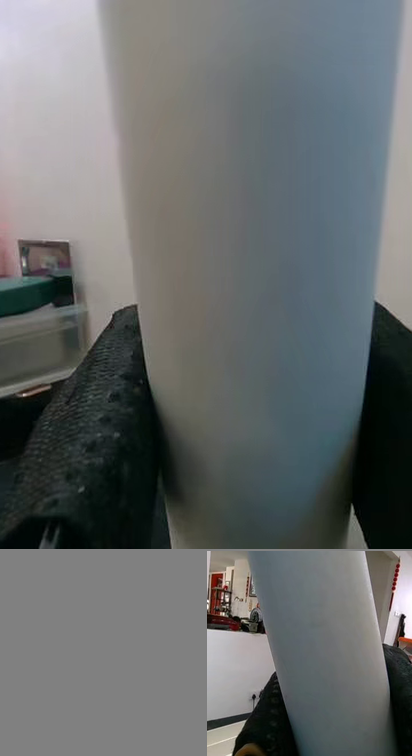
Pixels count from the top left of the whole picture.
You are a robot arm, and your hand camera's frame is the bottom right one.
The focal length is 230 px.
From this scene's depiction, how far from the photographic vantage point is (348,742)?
0.201 ft

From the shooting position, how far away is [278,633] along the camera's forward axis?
64 mm

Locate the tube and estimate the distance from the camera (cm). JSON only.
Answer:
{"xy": [324, 653], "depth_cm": 5.9}

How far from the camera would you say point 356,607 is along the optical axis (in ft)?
0.20

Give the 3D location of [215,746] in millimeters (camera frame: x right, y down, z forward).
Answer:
(-177, 176, 427)

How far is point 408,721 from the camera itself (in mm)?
58

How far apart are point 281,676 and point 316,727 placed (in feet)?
0.06

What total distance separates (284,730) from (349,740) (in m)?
0.02

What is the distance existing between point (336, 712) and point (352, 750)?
12mm

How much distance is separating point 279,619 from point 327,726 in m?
0.03

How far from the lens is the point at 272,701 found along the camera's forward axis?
2.62 inches

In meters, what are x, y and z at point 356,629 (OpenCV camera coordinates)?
(0.013, -0.006, 0.061)

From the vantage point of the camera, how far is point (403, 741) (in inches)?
2.41

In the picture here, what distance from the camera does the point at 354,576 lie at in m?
0.06

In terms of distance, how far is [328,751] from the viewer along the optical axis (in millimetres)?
62
